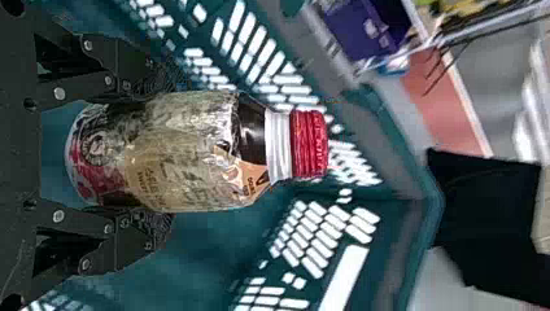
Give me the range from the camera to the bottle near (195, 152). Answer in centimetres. 14.5 cm
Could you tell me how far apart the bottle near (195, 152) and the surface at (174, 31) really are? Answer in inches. 8.9 in
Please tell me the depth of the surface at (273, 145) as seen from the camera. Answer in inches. 6.0 in
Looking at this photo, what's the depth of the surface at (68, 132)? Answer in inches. 12.3 in
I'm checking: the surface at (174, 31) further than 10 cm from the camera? yes
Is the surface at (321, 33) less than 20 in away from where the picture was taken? yes
